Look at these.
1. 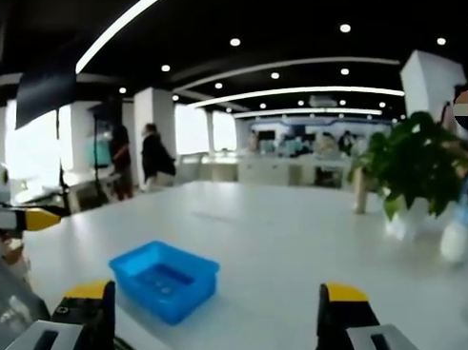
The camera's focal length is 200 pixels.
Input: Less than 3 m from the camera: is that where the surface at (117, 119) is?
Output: yes
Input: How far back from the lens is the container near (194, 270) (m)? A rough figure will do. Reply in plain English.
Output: Estimated at 0.3 m.
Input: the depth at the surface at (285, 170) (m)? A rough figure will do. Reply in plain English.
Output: 2.7 m from the camera.
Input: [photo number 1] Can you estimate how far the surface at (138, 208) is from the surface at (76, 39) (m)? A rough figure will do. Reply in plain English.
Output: Around 2.6 m.
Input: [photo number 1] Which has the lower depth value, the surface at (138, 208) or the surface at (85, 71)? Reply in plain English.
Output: The surface at (138, 208), I think.
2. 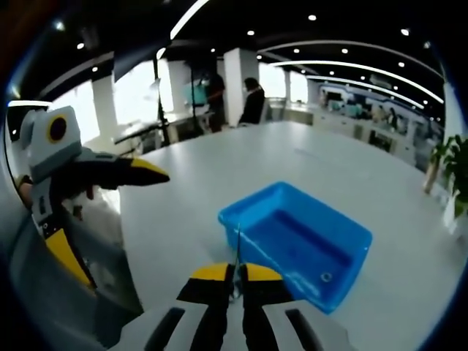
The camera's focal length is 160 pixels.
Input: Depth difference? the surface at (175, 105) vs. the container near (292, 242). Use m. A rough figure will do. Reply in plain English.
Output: Close to 3.3 m.
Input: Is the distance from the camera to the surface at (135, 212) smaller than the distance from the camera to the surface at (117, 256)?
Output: no
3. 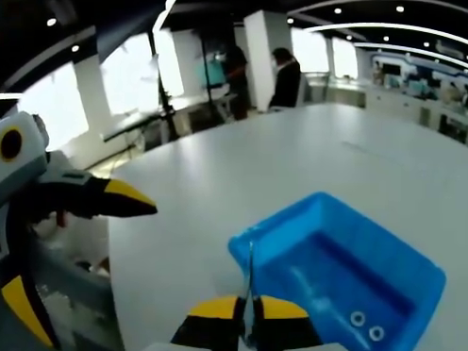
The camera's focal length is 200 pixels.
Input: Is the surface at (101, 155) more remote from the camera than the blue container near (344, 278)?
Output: yes
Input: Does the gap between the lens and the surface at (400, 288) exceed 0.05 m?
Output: yes
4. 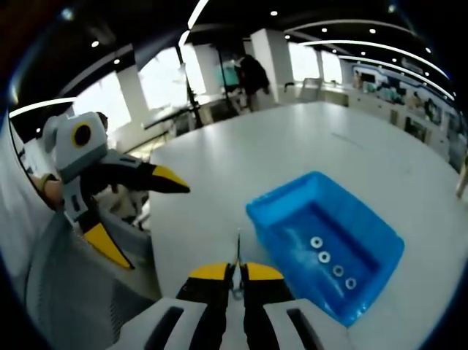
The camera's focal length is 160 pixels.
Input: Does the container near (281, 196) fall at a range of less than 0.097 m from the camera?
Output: no
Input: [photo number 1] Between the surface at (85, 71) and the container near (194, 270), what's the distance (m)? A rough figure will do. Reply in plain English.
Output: 4.1 m
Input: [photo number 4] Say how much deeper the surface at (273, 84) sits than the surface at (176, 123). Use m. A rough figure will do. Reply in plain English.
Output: 1.1 m, approximately.
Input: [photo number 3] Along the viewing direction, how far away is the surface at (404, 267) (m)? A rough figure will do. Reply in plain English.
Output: Its depth is about 0.1 m.
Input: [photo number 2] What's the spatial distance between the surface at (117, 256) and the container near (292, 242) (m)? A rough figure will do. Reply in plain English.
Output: About 0.3 m apart.
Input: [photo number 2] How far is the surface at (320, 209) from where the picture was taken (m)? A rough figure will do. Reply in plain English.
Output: Looks like 0.2 m.
